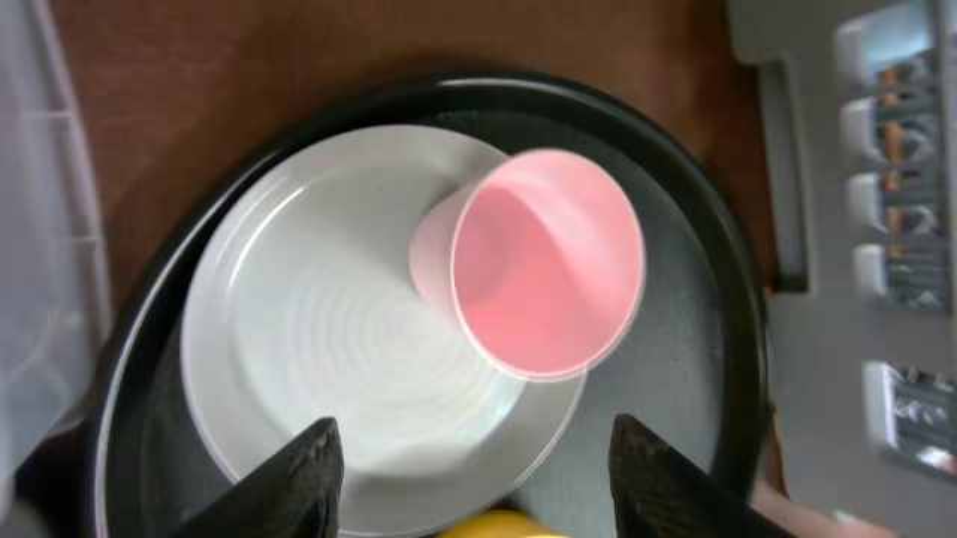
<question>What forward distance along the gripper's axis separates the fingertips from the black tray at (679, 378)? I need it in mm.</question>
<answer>175 mm</answer>
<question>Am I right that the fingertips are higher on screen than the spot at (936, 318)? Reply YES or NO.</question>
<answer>NO</answer>
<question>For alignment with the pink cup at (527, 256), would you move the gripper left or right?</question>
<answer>right</answer>
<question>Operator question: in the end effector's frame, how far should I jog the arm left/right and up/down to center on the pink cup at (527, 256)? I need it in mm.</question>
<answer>22 mm right, then 21 mm down</answer>
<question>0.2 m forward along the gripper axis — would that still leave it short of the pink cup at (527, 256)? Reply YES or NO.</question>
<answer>NO</answer>
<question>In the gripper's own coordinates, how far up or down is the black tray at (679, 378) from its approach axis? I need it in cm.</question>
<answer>12.5 cm down</answer>
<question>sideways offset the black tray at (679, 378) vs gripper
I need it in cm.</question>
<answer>12.7 cm right</answer>
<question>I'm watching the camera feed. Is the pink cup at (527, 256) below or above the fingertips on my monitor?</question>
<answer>above</answer>
